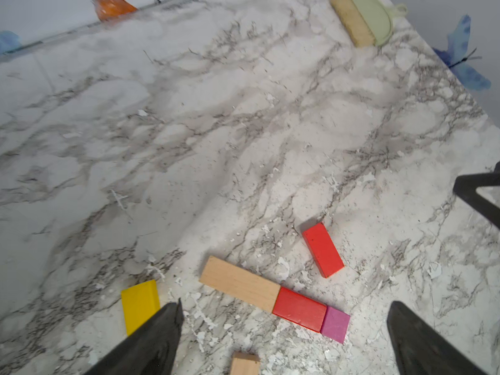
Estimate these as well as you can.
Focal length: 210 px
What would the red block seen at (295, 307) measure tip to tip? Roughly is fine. 0.06 m
